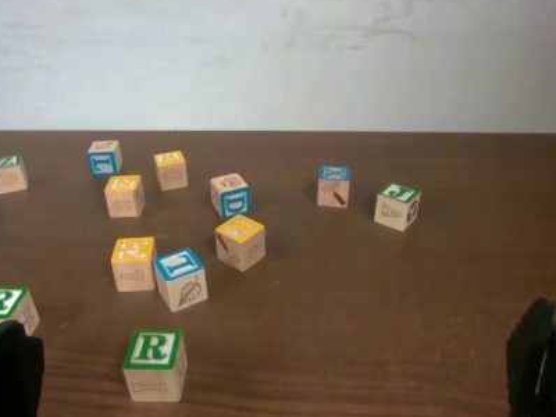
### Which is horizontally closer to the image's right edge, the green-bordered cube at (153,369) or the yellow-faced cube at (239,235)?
the yellow-faced cube

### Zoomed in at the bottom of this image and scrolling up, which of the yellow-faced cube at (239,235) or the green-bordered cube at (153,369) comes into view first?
the green-bordered cube

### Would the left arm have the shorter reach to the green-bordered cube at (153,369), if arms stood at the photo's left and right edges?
yes

